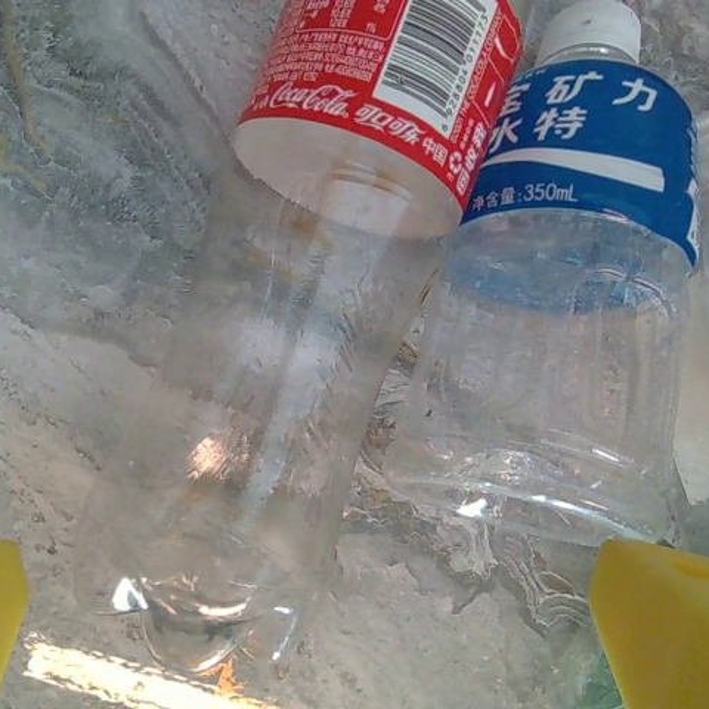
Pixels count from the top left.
Input: If the image were wrongly displayed as its mirror image, which way would one look from the blue-labelled bottle near (x=564, y=340) to find the Coca-Cola bottle near (x=305, y=294), left or right?
Output: right
Input: If you cropped rows off the bottom of the photo one at a time, which of the Coca-Cola bottle near (x=305, y=294) or the red-labelled bottle near (x=276, y=412) would disappear first?
Output: the red-labelled bottle
Input: An instruction says 'move ___ from the blue-labelled bottle near (x=564, y=340) to reach the Coca-Cola bottle near (x=305, y=294)' in the camera's view. Which word would make it wrong, right or left?
Output: right
